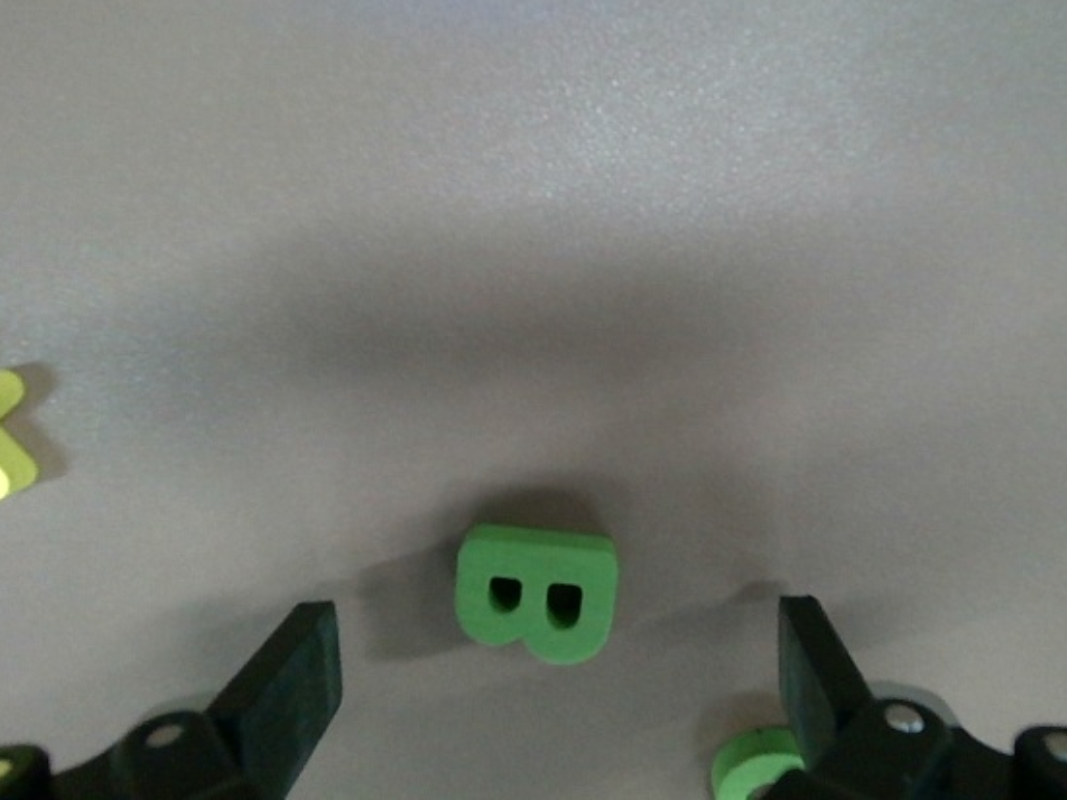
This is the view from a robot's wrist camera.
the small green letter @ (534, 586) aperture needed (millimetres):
30
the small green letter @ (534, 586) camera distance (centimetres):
14.4
